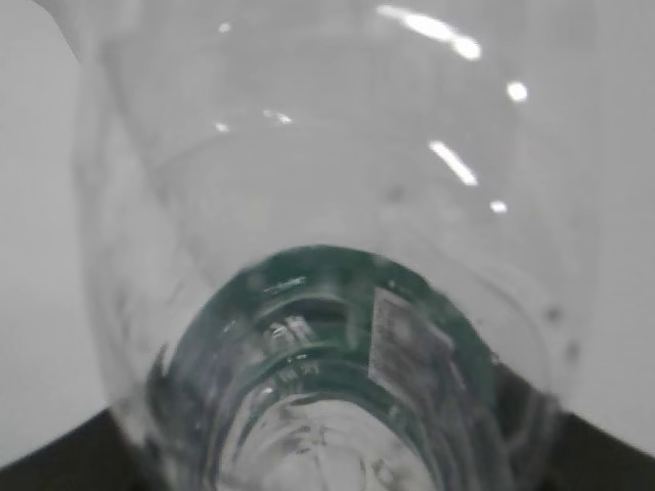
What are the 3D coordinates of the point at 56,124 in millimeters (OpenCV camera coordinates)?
(-278, -104, 516)

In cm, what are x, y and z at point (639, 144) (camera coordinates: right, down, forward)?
(21.1, -5.6, 34.5)

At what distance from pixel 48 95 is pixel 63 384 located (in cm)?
33.4

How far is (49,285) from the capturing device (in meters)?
0.395

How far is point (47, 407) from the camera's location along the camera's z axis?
1.063ft

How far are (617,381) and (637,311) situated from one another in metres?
0.050

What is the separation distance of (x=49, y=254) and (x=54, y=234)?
2.7 cm

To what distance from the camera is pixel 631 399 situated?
341mm

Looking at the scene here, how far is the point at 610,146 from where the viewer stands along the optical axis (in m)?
0.351

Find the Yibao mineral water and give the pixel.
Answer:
[328, 205]

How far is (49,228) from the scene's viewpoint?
44.0cm

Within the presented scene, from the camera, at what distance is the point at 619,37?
355 mm

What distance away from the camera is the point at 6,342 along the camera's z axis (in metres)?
0.337

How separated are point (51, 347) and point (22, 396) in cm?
4.5

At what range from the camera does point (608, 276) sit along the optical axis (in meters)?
0.349
